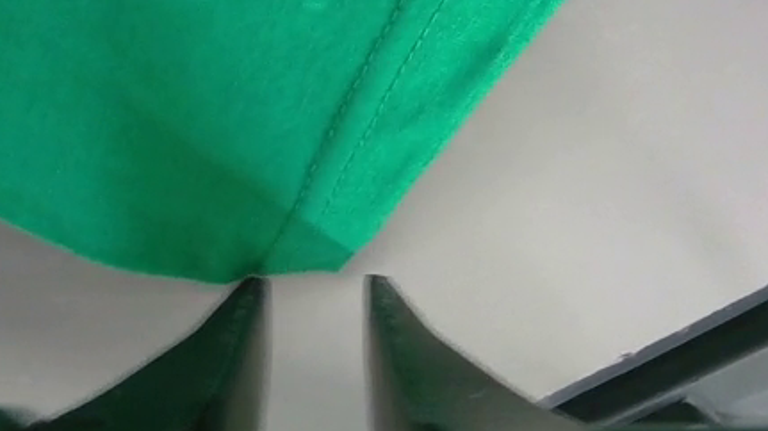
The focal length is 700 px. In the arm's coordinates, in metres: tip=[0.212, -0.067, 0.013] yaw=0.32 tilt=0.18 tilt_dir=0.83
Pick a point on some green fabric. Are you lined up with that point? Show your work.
Green fabric: at (171, 24)
Going straight down, the gripper lands at: (310, 273)
Gap right in the image ~ -0.020 m
Gap up in the image ~ 0.066 m
Image right, in the arm's axes = (cos(yaw), sin(yaw)) = (cos(0.32), sin(0.32)) = (0.949, 0.315)
Image up, in the arm's axes = (-sin(yaw), cos(yaw)) = (-0.315, 0.949)
Move = gap right * image right + gap up * image up = -0.020 * (0.949, 0.315) + 0.066 * (-0.315, 0.949) = (-0.040, 0.056) m
New position = tip + move = (0.212, -0.067) + (-0.040, 0.056) = (0.172, -0.011) m
Distance to move = sqrt((-0.040)**2 + 0.056**2) = 0.069 m
Lined up (within 0.02 m)? 0.069 >= 0.02, so no
